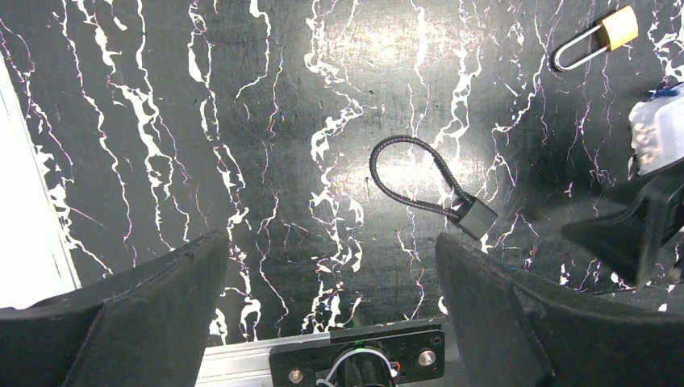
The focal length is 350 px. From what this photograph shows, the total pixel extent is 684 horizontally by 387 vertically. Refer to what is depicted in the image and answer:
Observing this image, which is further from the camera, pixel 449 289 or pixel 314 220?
pixel 314 220

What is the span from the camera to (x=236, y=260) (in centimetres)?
34.9

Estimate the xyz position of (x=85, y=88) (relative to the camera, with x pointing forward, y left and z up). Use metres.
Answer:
(0.292, 0.212, 0.092)

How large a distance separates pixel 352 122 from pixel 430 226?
13.3 centimetres

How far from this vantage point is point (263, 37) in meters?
0.294

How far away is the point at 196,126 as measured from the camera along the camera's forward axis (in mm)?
309

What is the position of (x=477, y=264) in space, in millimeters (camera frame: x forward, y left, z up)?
(107, -43, -21)

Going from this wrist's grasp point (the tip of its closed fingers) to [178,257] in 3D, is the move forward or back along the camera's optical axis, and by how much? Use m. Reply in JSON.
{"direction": "back", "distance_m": 0.042}

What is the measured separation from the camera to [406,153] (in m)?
0.335

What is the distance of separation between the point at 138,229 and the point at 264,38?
21.2 cm

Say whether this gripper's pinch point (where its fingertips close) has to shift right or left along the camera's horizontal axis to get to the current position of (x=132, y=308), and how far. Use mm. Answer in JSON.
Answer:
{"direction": "left", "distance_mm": 45}

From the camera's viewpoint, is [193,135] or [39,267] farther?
[39,267]

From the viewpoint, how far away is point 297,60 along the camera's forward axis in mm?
302

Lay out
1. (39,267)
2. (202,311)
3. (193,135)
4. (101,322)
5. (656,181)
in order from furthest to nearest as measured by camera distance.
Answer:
(39,267), (193,135), (656,181), (202,311), (101,322)

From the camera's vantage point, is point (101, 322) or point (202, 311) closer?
point (101, 322)

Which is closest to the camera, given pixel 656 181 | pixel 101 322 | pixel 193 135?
pixel 101 322

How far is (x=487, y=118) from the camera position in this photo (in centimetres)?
33.2

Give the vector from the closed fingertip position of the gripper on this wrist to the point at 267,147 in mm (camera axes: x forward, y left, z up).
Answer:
(171, 60, 63)

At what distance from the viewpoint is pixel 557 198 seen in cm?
36.4

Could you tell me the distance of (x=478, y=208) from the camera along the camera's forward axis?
34.0 cm

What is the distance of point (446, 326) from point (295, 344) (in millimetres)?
173

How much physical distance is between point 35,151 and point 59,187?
35mm

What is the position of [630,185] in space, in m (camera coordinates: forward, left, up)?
(0.334, -0.286, 0.011)

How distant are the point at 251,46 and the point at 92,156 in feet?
0.565

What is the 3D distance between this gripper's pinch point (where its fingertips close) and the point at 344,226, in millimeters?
201

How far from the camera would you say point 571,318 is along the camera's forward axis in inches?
2.53

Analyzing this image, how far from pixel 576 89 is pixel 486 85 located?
3.62 inches
